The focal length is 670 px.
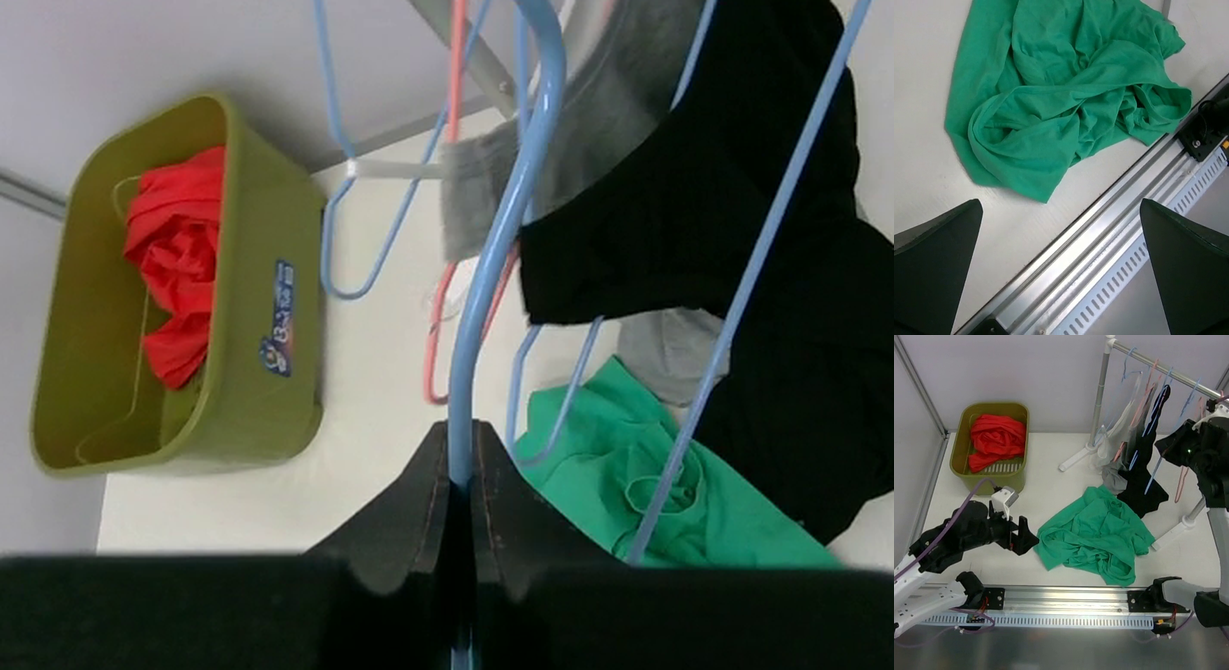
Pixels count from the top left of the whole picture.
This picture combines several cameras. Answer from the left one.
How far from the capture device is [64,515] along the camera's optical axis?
2.928 feet

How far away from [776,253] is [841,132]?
0.092 m

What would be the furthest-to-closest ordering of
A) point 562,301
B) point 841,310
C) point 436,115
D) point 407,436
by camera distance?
point 436,115
point 407,436
point 841,310
point 562,301

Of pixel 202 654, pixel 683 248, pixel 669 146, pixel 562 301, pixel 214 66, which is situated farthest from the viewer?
pixel 214 66

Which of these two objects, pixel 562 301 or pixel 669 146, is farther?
pixel 669 146

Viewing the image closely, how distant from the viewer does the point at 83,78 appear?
2.369ft

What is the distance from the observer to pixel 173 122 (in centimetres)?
74.5

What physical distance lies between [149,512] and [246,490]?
0.543 feet

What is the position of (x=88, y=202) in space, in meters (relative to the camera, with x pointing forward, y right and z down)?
(0.795, -0.417, -0.154)

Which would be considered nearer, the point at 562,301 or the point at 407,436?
the point at 562,301

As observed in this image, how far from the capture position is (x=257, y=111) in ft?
2.532

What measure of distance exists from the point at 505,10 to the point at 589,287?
0.468m

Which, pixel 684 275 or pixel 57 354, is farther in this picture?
pixel 57 354

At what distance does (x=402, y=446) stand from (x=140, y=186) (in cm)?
44.8

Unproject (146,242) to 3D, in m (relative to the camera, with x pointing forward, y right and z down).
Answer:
(0.774, -0.340, -0.105)

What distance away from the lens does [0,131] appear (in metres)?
0.810

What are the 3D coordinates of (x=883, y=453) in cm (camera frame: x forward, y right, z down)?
(42.4, 28.5, 7.8)

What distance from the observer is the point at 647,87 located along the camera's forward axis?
34.6cm

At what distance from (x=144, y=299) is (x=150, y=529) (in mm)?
280

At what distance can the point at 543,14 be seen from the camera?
98mm

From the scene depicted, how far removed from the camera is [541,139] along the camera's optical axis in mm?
105

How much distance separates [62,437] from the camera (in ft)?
2.323

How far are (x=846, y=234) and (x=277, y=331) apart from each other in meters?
0.493
